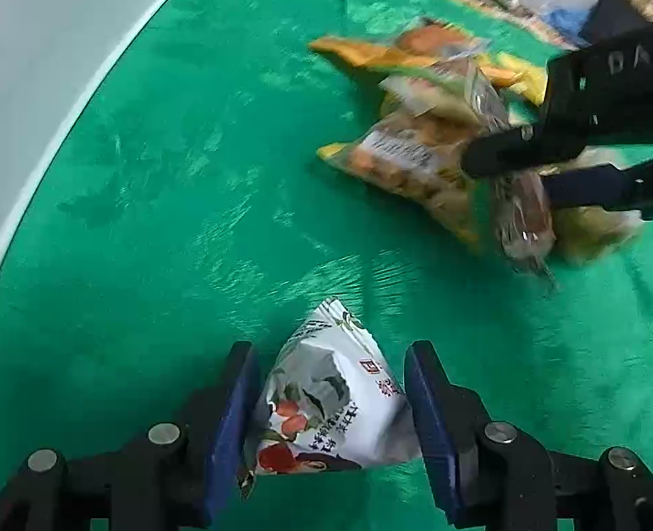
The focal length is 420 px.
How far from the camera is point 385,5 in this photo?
0.406 metres

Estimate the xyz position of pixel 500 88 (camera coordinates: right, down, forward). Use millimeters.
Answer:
(152, -152, 323)

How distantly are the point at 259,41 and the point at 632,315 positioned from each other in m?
0.326

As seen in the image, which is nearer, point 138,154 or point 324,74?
point 138,154

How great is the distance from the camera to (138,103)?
20.2cm

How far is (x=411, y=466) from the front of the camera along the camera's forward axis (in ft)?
0.448

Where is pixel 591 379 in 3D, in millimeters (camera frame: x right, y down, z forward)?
(139, 62, 186)

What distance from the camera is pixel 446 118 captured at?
20.5cm

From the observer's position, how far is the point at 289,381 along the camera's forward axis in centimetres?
9.8

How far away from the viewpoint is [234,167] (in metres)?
0.196

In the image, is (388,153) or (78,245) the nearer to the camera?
(78,245)

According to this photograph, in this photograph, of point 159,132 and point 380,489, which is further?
point 159,132

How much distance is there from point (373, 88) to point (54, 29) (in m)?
0.210

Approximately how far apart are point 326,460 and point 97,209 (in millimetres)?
136

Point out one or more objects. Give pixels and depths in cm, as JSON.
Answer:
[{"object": "green cloth", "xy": [188, 199], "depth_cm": 17.7}, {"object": "white triangular snack packet", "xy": [325, 411], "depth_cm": 9.3}]

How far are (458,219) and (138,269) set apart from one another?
0.142m

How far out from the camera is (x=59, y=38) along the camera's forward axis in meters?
0.127

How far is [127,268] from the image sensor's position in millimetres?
149
